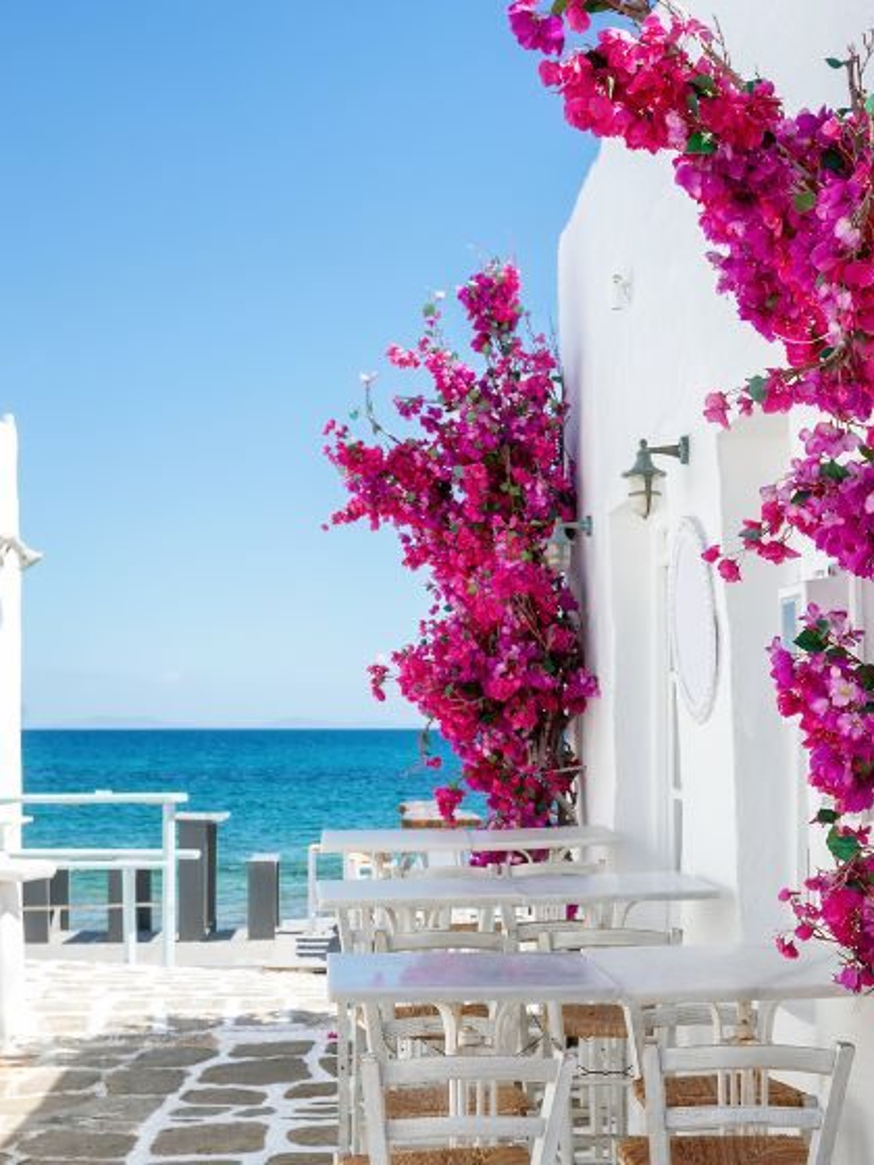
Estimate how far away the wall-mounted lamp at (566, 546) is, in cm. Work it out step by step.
Edges: (587, 516), (554, 571)
Real size ≈ 30.0 cm
Size in the image = √((587 - 554)² + (571 - 516)²) = 64 px
Focal length ≈ 2000 px
Depth = focal length × real size / size in the image = 2000 × 30.0 / 64 = 937.5 cm
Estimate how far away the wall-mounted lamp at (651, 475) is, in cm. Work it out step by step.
Edges: (688, 436), (633, 512)
Real size ≈ 35.2 cm
Size in the image = √((688 - 633)² + (512 - 436)²) = 94 px
Depth = focal length × real size / size in the image = 2000 × 35.2 / 94 = 748.9 cm
